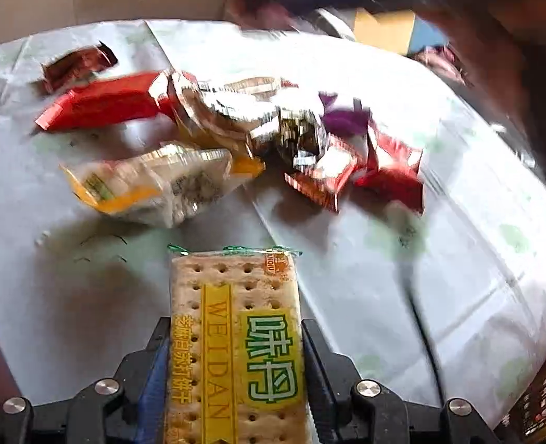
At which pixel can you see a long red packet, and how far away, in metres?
(103, 108), 0.182 metres

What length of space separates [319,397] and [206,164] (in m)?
0.113

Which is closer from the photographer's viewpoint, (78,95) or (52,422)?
(52,422)

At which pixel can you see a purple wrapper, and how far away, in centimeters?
(343, 115), 25.1 centimeters

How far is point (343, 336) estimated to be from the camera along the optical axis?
146 millimetres

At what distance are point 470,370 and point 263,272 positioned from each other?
149mm

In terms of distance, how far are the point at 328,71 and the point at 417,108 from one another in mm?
138

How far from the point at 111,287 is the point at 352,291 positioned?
121mm

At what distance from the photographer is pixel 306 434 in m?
0.080

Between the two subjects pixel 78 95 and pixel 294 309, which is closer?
pixel 294 309

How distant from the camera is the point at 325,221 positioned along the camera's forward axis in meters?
0.193

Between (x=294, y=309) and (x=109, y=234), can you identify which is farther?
(x=109, y=234)

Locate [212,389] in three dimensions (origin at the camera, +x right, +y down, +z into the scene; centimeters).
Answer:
(-1.8, 5.1, 8.7)

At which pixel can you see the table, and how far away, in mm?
[421, 254], 202 mm

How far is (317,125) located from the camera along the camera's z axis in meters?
0.223

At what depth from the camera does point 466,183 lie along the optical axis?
0.979 ft

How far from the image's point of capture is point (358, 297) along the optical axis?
6.43 inches

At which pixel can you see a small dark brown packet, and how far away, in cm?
[77,69], 21.4 cm

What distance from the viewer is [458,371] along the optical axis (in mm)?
150

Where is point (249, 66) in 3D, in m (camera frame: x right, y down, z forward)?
(-0.022, -0.168, 0.317)

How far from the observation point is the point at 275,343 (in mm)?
98
